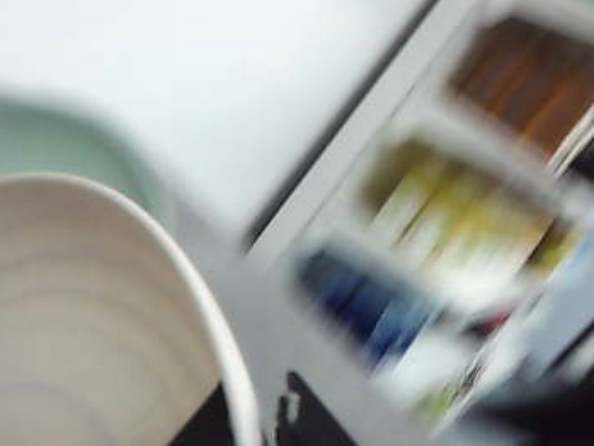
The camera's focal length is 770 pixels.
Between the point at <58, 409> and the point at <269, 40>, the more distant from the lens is the point at <269, 40>.
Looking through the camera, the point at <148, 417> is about 6.0 inches away.
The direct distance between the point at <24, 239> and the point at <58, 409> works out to 1.5 inches.
